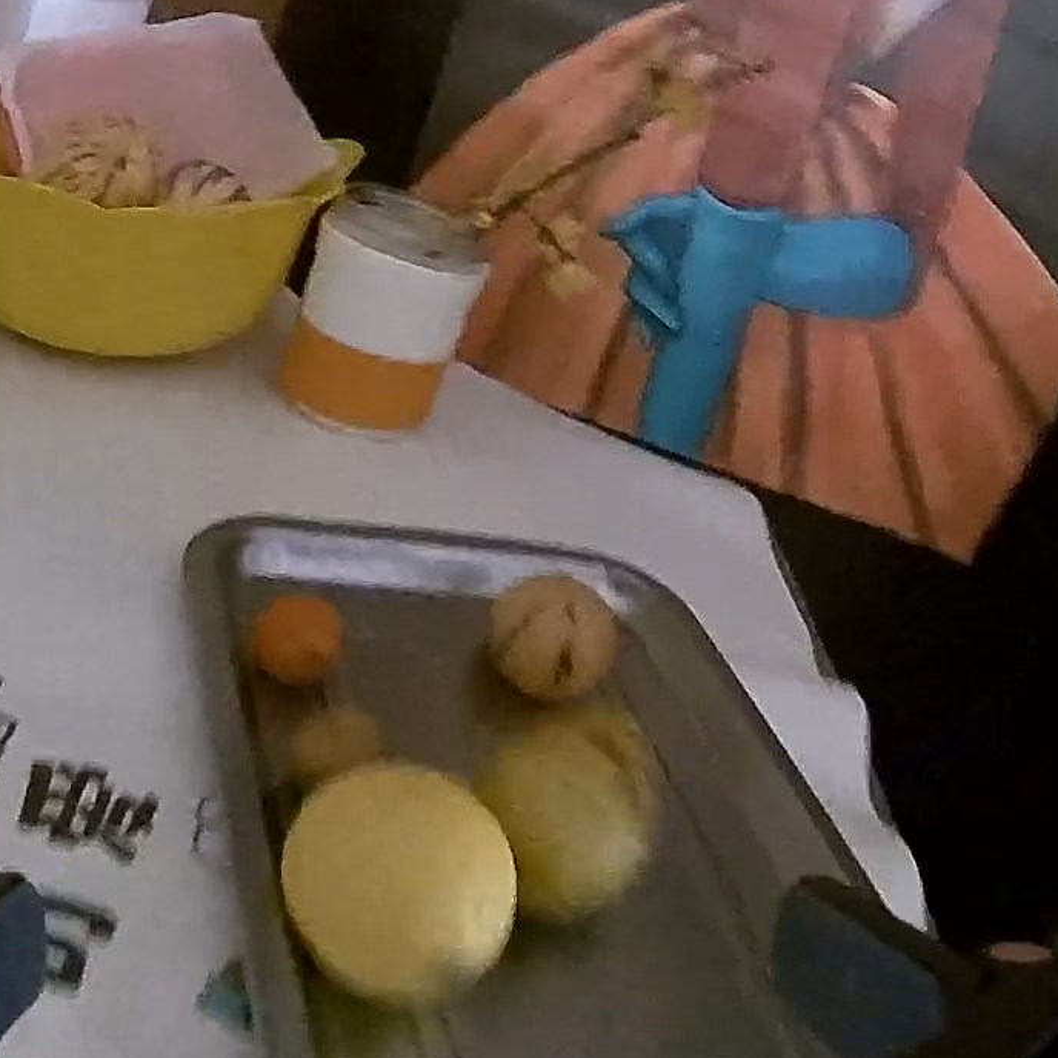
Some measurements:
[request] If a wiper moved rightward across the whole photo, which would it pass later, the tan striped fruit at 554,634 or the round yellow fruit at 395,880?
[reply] the tan striped fruit
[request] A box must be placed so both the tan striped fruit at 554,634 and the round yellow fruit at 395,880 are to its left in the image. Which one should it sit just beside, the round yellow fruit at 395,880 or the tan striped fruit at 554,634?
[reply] the tan striped fruit
